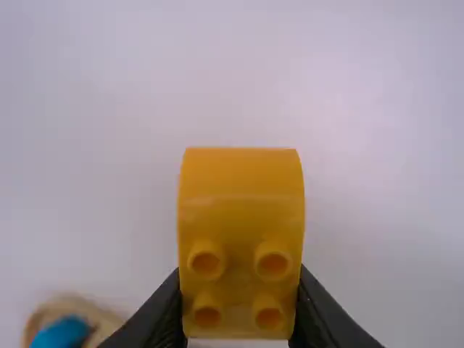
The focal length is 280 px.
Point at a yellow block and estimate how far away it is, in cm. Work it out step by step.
Location: (241, 204)
Edges: (177, 243), (302, 243)
Span in the image = 302 - 177 = 125 px
Actual span: about 3.2 cm
Depth = focal length * actual span / span in the image = 280 * 3.2 / 125 = 7.2 cm
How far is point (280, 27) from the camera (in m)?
0.193
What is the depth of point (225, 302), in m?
0.076
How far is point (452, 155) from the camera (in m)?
0.180
